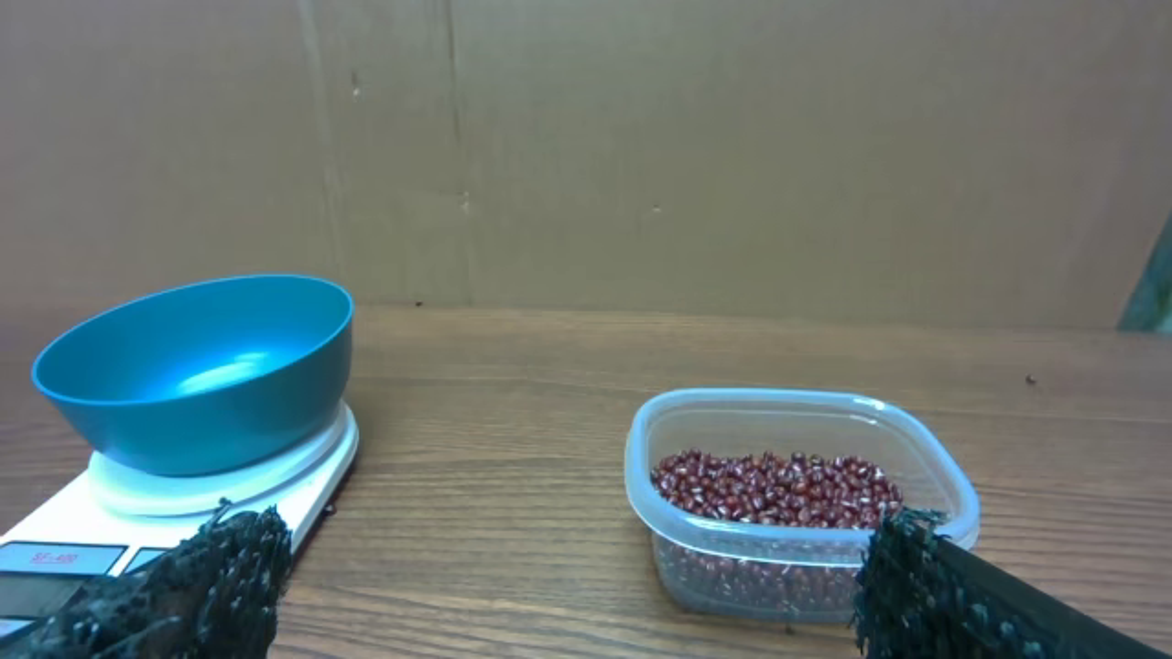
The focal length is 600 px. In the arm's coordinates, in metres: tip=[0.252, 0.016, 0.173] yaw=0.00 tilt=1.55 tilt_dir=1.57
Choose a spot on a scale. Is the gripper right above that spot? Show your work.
Scale: pixel (123, 513)
Where the gripper would land: below the image
Error right in the image ≈ -0.249 m
Error up in the image ≈ 0.171 m
Image right, in the arm's axes = (cos(yaw), sin(yaw)) = (cos(0.00), sin(0.00)) = (1.000, 0.000)
Image up, in the arm's axes = (-sin(yaw), cos(yaw)) = (0.000, 1.000)
Move = error right × image right + error up × image up = -0.249 × (1.000, 0.000) + 0.171 × (0.000, 1.000) = (-0.249, 0.171) m
New position = tip + move = (0.252, 0.016) + (-0.249, 0.171) = (0.003, 0.187) m
Distance to move = √((-0.249)² + 0.171²) = 0.302 m
Lined up (within 0.02 m)? 0.302 ≥ 0.02, so no
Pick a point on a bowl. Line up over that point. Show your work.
Bowl: pixel (751, 570)
Where the gripper would land: below the image
Error right in the image ≈ 0.075 m
Error up in the image ≈ 0.117 m
Image right, in the arm's axes = (cos(yaw), sin(yaw)) = (cos(0.00), sin(0.00)) = (1.000, 0.000)
Image up, in the arm's axes = (-sin(yaw), cos(yaw)) = (0.000, 1.000)
Move = error right × image right + error up × image up = 0.075 × (1.000, 0.000) + 0.117 × (0.000, 1.000) = (0.075, 0.117) m
New position = tip + move = (0.252, 0.016) + (0.075, 0.117) = (0.327, 0.133) m
Distance to move = √(0.075² + 0.117²) = 0.139 m
Lined up before the move (within 0.02 m)? 0.139 ≥ 0.02, so no
